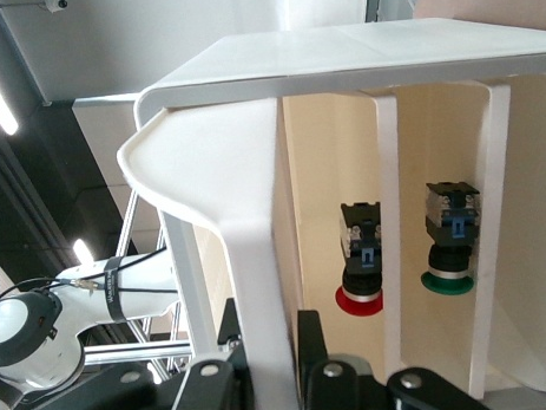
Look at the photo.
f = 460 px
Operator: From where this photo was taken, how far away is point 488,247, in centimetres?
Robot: 29.5 centimetres.
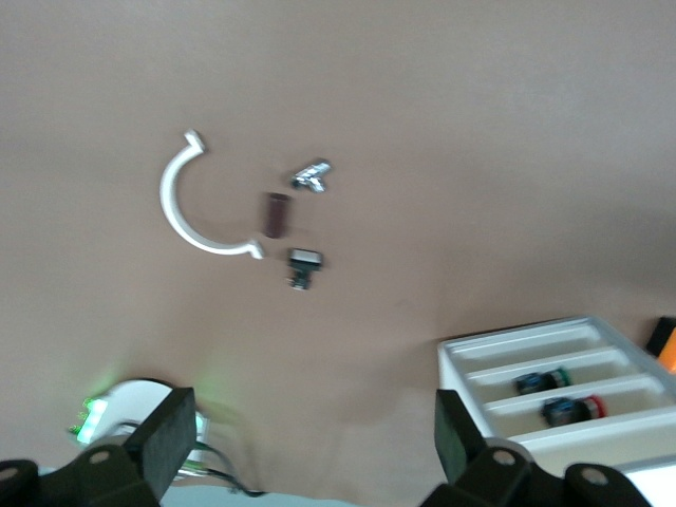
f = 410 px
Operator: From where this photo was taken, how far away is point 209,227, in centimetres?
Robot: 61.3 centimetres.
